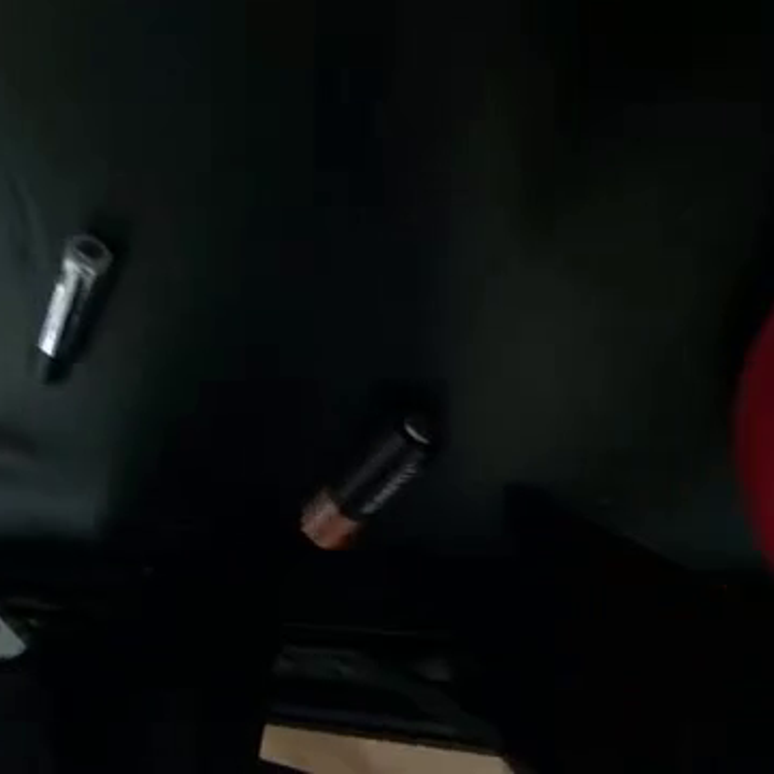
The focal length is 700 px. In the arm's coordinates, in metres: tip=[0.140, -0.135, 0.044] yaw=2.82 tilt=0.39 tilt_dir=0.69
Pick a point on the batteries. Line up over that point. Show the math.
Batteries: at (72, 304)
Spot straight below the gripper: (419, 323)
Error right in the image ≈ -0.082 m
Error up in the image ≈ -0.004 m
Image right, in the arm's axes = (cos(yaw), sin(yaw)) = (cos(2.82), sin(2.82)) = (-0.949, 0.316)
Image up, in the arm's axes = (-sin(yaw), cos(yaw)) = (-0.316, -0.949)
Move = error right × image right + error up × image up = -0.082 × (-0.949, 0.316) + (-0.004) × (-0.316, -0.949) = (0.079, -0.022) m
New position = tip + move = (0.140, -0.135) + (0.079, -0.022) = (0.219, -0.157) m
Length of the move = √(0.079² + (-0.022)²) = 0.082 m
Lined up already (within 0.02 m)? 0.082 ≥ 0.02, so no
